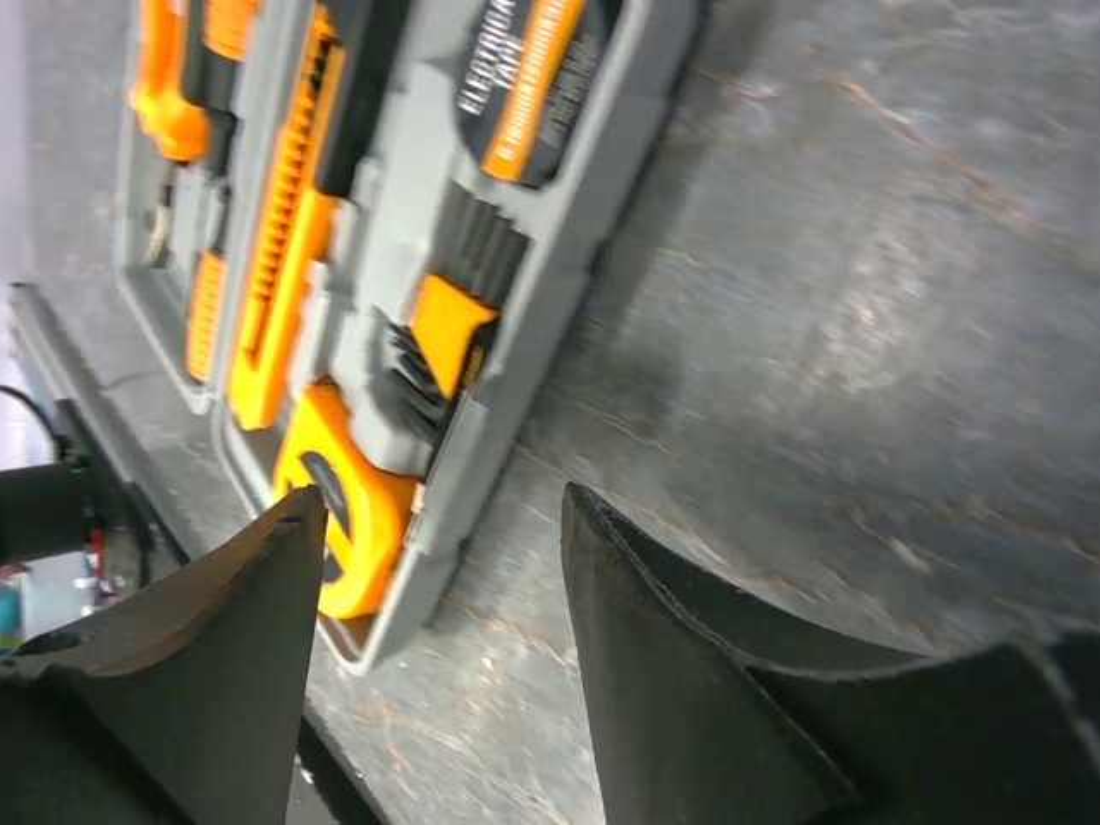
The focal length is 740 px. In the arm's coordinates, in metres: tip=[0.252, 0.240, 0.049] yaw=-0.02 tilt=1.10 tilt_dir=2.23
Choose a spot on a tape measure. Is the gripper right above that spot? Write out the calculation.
Tape measure: pixel (353, 516)
Spot straight below the gripper: (579, 474)
Error right in the picture ≈ -0.059 m
Error up in the picture ≈ -0.017 m
Picture right, in the arm's axes = (cos(yaw), sin(yaw)) = (cos(-0.02), sin(-0.02)) = (1.000, -0.020)
Picture up, in the arm's axes = (-sin(yaw), cos(yaw)) = (0.020, 1.000)
Move = error right × picture right + error up × picture up = -0.059 × (1.000, -0.020) + (-0.017) × (0.020, 1.000) = (-0.059, -0.016) m
Goal = tip + move = (0.252, 0.240) + (-0.059, -0.016) = (0.193, 0.224) m
Distance to move = √((-0.059)² + (-0.016)²) = 0.061 m
Lined up (within 0.02 m)? 0.061 ≥ 0.02, so no
